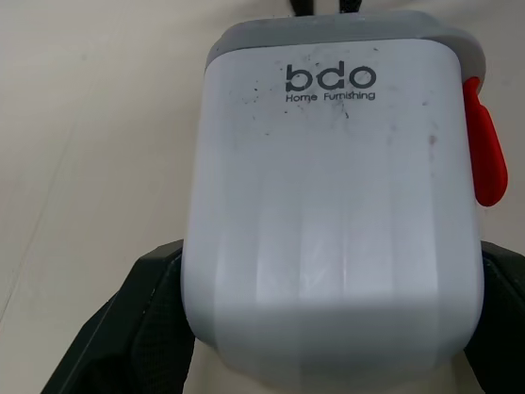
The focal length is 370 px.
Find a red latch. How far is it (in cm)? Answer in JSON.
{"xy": [484, 150], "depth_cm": 8.7}
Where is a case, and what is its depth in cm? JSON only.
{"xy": [337, 188], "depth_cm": 6.9}
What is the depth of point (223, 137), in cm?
7.7
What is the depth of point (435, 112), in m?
0.073
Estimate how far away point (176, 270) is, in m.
0.077
